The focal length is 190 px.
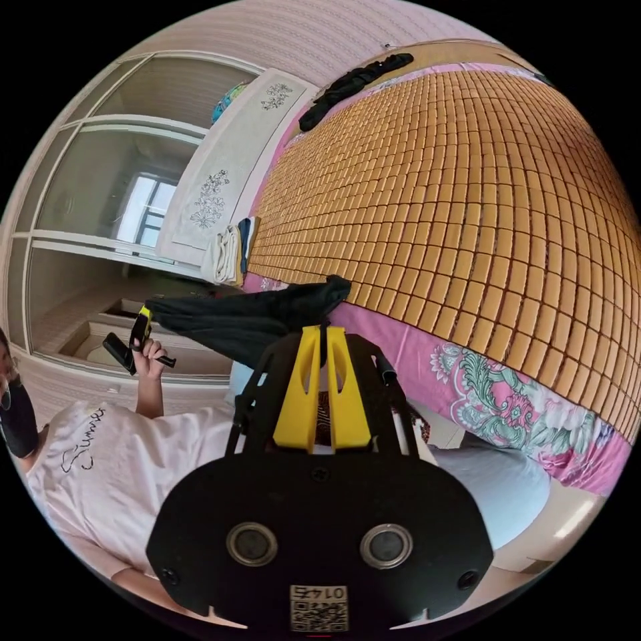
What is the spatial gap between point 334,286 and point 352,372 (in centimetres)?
24.3

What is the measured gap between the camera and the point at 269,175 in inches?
34.21

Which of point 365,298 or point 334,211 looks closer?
point 365,298

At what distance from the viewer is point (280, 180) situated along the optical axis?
27.69 inches

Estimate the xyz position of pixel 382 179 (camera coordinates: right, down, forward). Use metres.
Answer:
(0.116, -0.280, 0.278)

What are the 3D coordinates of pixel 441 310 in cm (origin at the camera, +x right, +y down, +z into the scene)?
(14.3, -2.1, 19.7)

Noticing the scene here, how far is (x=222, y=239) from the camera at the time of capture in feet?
2.234

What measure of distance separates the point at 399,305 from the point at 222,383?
1.702 meters

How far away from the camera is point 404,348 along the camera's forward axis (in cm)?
23.0

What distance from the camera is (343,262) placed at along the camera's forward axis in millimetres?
329

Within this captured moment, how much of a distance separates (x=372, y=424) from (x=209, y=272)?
0.921m

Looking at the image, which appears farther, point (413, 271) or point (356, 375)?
point (413, 271)

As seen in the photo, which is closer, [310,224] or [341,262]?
[341,262]

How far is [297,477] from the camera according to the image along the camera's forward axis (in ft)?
0.140

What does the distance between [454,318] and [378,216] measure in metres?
0.211

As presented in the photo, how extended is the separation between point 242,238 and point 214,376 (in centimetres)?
130.7

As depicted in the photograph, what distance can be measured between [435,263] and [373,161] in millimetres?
291

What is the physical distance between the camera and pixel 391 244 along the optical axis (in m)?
0.258

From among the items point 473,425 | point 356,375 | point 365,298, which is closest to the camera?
point 356,375

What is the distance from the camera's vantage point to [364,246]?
29.9 centimetres

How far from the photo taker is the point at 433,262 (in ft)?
0.680

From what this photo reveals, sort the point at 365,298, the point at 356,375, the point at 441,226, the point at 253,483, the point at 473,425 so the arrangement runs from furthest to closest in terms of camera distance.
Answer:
the point at 365,298 > the point at 441,226 > the point at 473,425 > the point at 356,375 > the point at 253,483

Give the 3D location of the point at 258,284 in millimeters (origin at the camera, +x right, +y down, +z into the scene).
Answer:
(-228, -154, 640)
